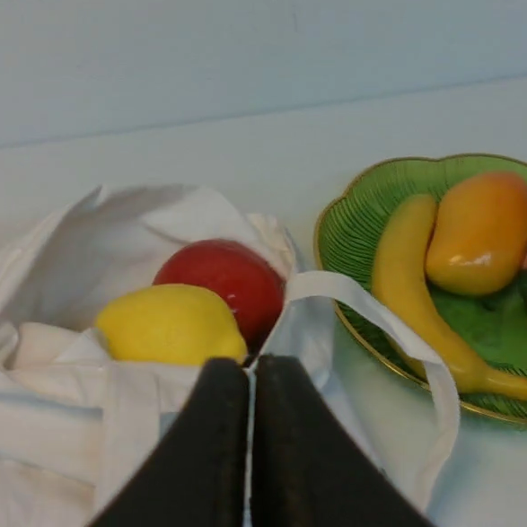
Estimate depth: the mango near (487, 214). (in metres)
0.545 metres
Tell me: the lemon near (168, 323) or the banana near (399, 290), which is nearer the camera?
the lemon
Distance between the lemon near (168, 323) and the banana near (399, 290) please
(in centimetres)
17.3 centimetres
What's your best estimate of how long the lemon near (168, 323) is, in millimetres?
71 millimetres
